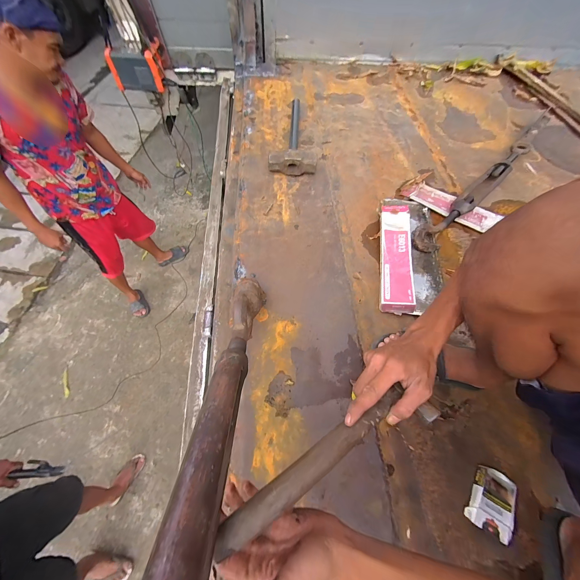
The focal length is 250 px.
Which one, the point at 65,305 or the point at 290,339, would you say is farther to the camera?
the point at 65,305

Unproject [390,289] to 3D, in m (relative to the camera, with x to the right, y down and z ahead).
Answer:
(0.239, 0.000, 0.589)

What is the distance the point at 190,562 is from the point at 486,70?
1.729 m

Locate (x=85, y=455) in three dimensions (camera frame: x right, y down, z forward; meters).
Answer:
(-1.120, 0.909, 1.355)

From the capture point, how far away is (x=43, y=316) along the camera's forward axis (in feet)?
6.037

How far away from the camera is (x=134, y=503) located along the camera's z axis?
123.9 cm

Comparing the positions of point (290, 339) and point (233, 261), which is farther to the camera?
point (233, 261)

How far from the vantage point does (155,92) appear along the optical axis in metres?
1.310

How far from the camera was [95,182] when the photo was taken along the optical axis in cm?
115.6

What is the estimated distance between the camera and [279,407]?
0.512 meters

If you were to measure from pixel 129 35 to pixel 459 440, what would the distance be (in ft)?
6.293

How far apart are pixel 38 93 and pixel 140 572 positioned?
1.972 meters

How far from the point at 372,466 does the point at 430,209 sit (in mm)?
705

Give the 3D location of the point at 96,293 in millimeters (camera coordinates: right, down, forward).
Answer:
(-1490, 25, 1900)

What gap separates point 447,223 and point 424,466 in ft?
1.995

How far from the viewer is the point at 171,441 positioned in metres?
1.411

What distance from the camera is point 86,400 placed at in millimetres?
1495

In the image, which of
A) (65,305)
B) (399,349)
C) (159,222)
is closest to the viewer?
(399,349)

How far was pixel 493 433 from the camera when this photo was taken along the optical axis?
49.1cm

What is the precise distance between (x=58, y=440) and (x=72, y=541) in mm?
522

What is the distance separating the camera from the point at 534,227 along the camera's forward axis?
0.165 metres

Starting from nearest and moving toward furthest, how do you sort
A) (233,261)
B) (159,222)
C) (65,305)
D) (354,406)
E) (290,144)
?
(354,406)
(233,261)
(290,144)
(65,305)
(159,222)

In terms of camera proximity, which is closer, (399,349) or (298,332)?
(399,349)
